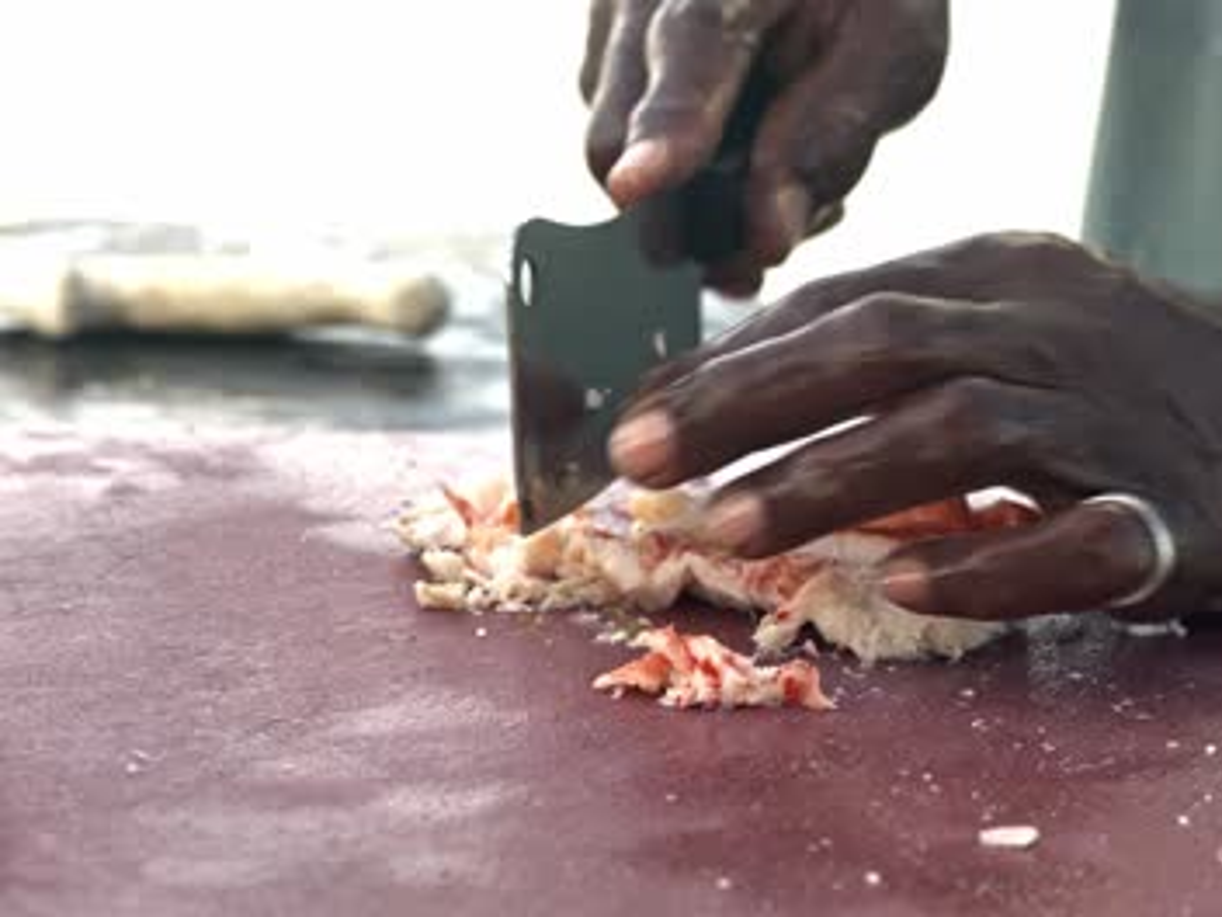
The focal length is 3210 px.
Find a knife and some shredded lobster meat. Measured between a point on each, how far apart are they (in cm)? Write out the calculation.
Knife: pixel (612, 317), depth ≈ 83.9 cm
Shredded lobster meat: pixel (675, 564), depth ≈ 83.6 cm
Offset across the image ≈ 6.6 cm
Depth offset = 83.9 - 83.6 = 0.3 cm
Distance = √(offset across the image² + depth offset²) = √(6.6² + 0.3²) = 6.6 cm
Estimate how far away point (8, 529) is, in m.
0.86
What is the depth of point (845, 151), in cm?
99.3
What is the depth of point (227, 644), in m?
0.79
